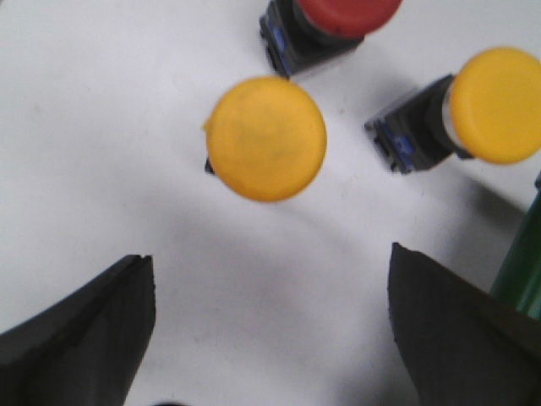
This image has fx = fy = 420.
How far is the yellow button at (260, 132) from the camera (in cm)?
13.1
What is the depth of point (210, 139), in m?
0.128
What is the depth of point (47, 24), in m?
0.190
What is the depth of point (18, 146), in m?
0.188
